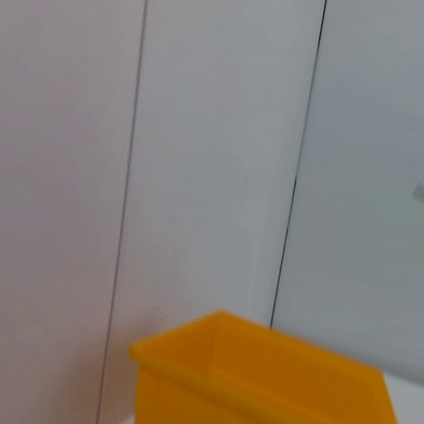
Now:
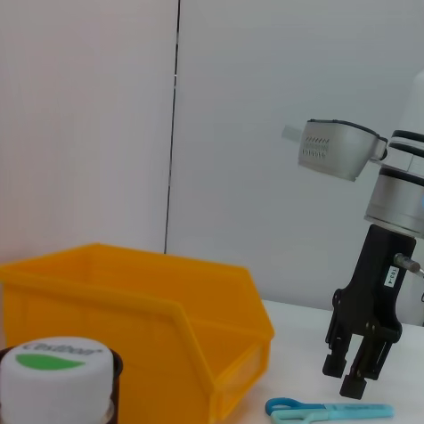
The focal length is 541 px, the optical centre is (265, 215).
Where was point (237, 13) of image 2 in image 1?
[382, 53]
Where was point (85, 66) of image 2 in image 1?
[229, 114]
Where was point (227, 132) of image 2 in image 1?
[356, 175]
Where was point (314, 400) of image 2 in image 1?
out of view
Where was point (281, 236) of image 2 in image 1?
[401, 291]
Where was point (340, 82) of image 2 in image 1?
out of view
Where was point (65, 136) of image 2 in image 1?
[203, 186]
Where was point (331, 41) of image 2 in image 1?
out of view
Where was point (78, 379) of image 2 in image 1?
out of view
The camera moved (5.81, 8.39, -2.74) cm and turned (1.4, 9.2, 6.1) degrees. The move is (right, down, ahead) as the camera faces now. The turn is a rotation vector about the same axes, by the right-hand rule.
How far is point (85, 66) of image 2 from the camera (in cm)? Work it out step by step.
Same point in image 1: (229, 114)
Lens distortion: small
With the camera's turn undone = (229, 114) rotated by (-1.4, -9.2, -6.1) degrees = (130, 134)
Parallax in y = 134 - 66 = 68 px
Pixels from centre = 134 - 215 = -81 px
Depth = (focal length * move down - pixels from centre * move ahead) / parallax = (541 * 8.39 - (-81) * (-2.74)) / 68 = (4538.99 - 221.94) / 68 = 4317.05 / 68 = 63.5 cm
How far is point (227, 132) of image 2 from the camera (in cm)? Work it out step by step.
Same point in image 1: (356, 175)
Lens distortion: small
With the camera's turn undone = (356, 175) rotated by (-1.4, -9.2, -6.1) degrees = (264, 184)
Parallax in y = 184 - 132 = 52 px
Pixels from centre = 184 - 215 = -31 px
Depth = (focal length * move down - pixels from centre * move ahead) / parallax = (541 * 8.39 - (-31) * (-2.74)) / 52 = (4538.99 - 84.94) / 52 = 4454.05 / 52 = 85.7 cm
